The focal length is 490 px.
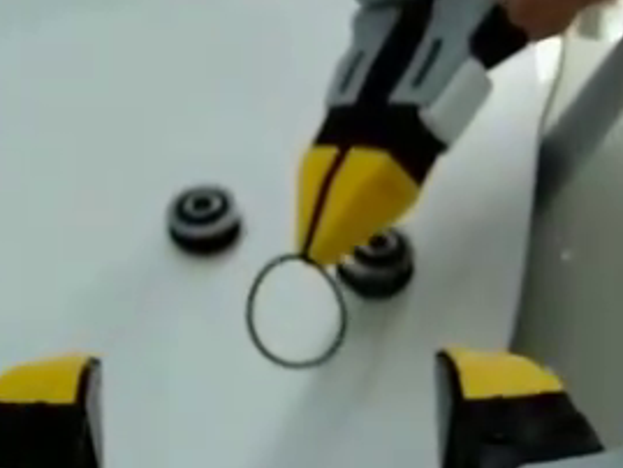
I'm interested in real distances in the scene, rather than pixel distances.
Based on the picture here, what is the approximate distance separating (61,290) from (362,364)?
165 millimetres

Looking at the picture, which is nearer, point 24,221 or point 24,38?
point 24,221

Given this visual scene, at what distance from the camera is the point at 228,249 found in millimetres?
278

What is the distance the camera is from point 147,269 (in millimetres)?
265

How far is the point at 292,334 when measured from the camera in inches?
9.43

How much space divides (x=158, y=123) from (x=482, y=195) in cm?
24.8

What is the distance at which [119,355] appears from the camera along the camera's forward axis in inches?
8.88

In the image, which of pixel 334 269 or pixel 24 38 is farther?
pixel 24 38

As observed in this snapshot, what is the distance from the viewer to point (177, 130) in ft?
1.186

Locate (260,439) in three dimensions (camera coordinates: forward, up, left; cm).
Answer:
(20.1, -9.0, 2.0)

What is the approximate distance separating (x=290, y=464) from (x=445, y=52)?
7.01 inches

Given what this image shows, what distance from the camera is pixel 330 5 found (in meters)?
0.553

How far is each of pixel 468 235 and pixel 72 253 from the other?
0.235m

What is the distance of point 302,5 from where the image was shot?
55.5 centimetres

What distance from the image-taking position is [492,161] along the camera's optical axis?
336 mm

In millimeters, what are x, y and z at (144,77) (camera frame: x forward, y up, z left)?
(425, 143, 156)

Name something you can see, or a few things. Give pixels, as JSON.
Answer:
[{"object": "ring", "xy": [295, 362]}]
